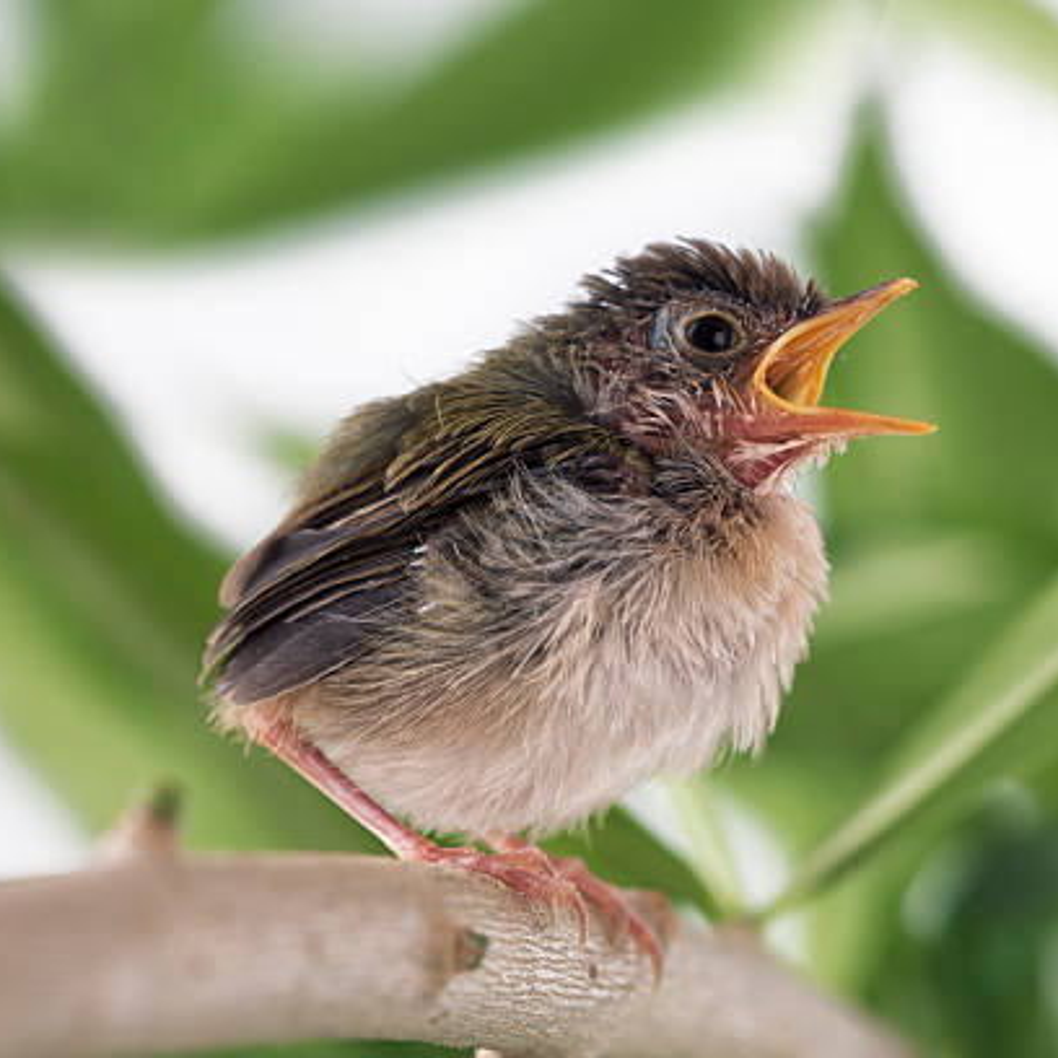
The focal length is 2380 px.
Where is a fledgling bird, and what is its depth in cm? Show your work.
Position in the image: (553, 569)
Endpoints: (320, 787), (911, 283)
Span in the image = sqrt((911 - 320)^2 + (787 - 283)^2) = 777 px
True span ≈ 5.6 cm
Distance from the camera = focal length * true span / span in the image = 2380 * 5.6 / 777 = 17.2 cm
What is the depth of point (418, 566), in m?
0.169
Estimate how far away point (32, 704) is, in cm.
20.7
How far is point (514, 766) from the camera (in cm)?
16.7
